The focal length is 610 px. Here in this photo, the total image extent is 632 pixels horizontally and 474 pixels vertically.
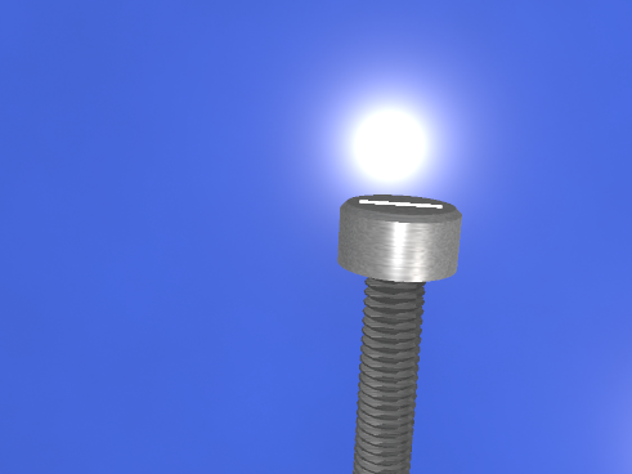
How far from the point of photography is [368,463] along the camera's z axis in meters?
0.207

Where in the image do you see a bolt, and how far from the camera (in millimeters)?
(391, 339), 194 millimeters

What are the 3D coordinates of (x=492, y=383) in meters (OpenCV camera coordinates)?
(0.064, 0.053, 0.223)

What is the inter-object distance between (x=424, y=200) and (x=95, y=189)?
0.387 ft

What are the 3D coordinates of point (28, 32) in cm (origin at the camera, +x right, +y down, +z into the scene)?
(-10.0, -7.1, 21.3)

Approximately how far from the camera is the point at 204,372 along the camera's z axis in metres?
0.235

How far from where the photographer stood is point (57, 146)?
0.726ft

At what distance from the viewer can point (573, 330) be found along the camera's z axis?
215 mm

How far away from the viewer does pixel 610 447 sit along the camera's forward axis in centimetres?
22.3

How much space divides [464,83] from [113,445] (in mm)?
192

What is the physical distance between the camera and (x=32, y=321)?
239 millimetres

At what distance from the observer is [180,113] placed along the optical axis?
0.213 meters

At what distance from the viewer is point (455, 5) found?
19.5cm
